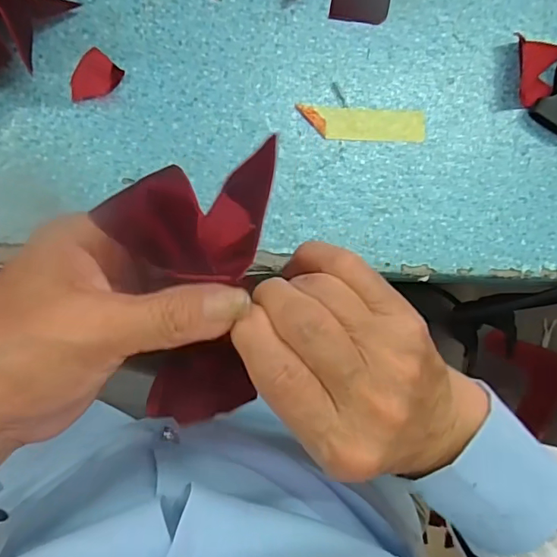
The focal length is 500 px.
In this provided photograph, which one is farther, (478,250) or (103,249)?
(478,250)

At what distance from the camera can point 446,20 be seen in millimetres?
290

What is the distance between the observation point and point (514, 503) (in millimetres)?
232

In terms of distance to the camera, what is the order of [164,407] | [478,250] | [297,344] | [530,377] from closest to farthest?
[297,344] < [164,407] < [478,250] < [530,377]

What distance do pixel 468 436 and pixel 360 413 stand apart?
0.075m

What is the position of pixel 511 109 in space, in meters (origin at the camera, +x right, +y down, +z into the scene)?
(0.136, -0.098, 0.293)

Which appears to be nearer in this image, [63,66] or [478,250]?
[63,66]

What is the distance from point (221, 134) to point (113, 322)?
136mm

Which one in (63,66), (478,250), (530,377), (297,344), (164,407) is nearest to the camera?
(297,344)

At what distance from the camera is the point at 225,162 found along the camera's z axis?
10.56 inches

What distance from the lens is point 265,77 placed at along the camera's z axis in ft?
0.898

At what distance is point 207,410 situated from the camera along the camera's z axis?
0.714ft

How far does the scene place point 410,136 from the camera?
28.5 centimetres

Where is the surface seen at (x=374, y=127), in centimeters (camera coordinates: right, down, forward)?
(5.4, -8.4, 28.2)

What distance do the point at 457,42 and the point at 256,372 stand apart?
229 mm

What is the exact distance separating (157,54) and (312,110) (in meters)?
0.087

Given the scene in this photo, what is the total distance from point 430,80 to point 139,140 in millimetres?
166

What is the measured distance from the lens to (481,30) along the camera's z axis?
29.2 centimetres

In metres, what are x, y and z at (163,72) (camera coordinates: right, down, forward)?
(-0.060, -0.108, 0.265)

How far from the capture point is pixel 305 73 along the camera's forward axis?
27.6 cm

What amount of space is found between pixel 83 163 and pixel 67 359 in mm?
129

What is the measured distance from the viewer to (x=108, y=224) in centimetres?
18.5

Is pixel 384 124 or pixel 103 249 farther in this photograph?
pixel 384 124
